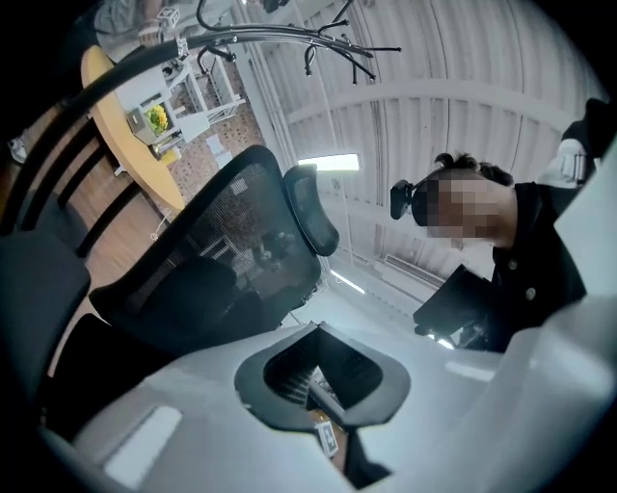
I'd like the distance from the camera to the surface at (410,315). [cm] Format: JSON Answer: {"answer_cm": 256.3}
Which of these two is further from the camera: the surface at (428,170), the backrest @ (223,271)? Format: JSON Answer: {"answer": "surface at (428,170)"}
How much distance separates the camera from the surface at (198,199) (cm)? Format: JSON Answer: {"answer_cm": 21.6}
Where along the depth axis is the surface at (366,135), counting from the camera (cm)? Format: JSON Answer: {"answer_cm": 145.5}
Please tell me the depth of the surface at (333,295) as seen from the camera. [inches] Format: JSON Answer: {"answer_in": 153.1}
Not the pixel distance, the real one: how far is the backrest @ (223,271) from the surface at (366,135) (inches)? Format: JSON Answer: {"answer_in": 80.5}
